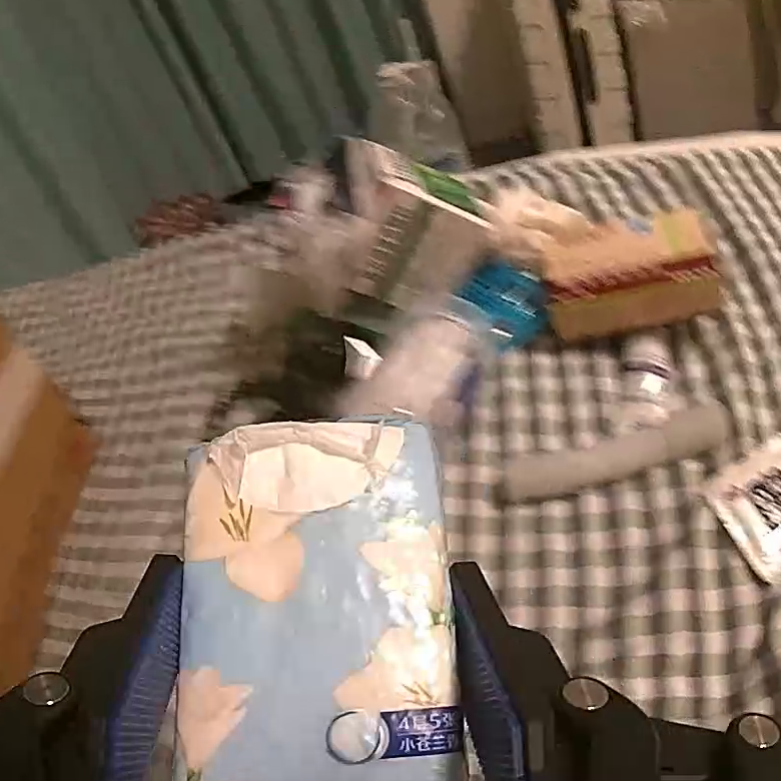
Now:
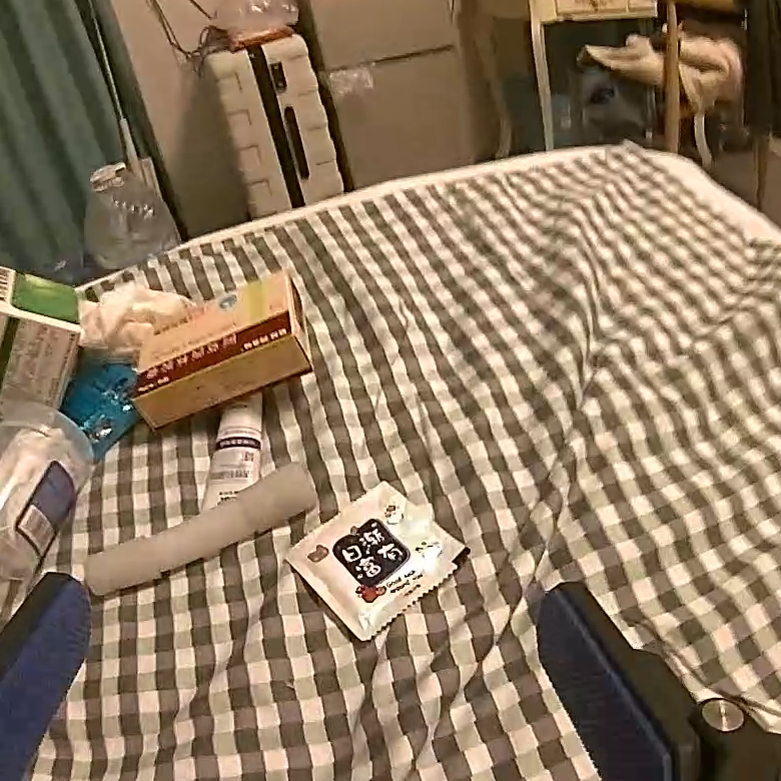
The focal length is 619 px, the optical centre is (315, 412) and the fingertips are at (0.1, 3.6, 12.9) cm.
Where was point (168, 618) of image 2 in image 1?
[584, 534]
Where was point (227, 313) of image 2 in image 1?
[643, 239]
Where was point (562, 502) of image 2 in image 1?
out of view
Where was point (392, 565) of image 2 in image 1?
out of view
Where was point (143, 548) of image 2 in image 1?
[567, 461]
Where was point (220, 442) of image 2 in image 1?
[628, 364]
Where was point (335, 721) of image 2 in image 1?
[738, 655]
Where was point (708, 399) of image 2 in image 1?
out of view
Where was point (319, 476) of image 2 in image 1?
[727, 417]
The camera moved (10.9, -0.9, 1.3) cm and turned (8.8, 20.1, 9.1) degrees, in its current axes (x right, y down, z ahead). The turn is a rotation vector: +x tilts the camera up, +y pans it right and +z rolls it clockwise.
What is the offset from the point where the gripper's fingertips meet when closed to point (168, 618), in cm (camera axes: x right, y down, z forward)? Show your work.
Match in image 1: (584, 534)
Lens distortion: too large to triangulate
Depth by eye ≈ 27.7 cm
Right of the camera ≈ -7.0 cm
Down from the camera ≈ 9.8 cm
Offset = (right, down, depth) − fingertips = (-7.0, 9.8, 27.7) − (0.1, 3.6, 12.9) = (-7.1, 6.2, 14.8) cm
Between the fingers? no
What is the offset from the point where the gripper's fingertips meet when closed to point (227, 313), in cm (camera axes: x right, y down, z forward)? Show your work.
Match in image 1: (643, 239)
Lens distortion: too large to triangulate
Depth by eye ≈ 36.4 cm
Right of the camera = (x − centre x) × depth ÷ focal length = (227 − 315) × 36.4 ÷ 619 = -5.2 cm
Down from the camera = (y − centre y) × depth ÷ focal length = (313 − 412) × 36.4 ÷ 619 = -5.8 cm
Offset = (right, down, depth) − fingertips = (-5.2, -5.8, 36.4) − (0.1, 3.6, 12.9) = (-5.3, -9.4, 23.5) cm
Between the fingers? no
